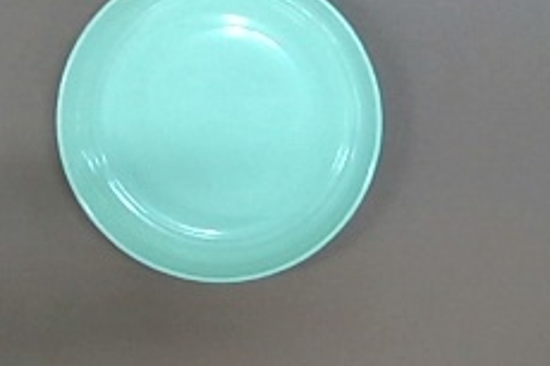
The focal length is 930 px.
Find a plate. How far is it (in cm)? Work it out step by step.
Position in the image: (216, 106)
Edge pixels: (58, 120), (381, 120)
Size in pixels = 381 - 58 = 323 px
True size ≈ 19.8 cm
Depth = focal length × true size / size in pixels = 930 × 19.8 / 323 = 57.0 cm
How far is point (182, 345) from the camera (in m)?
0.61
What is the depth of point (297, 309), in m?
0.61
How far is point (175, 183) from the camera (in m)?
0.59
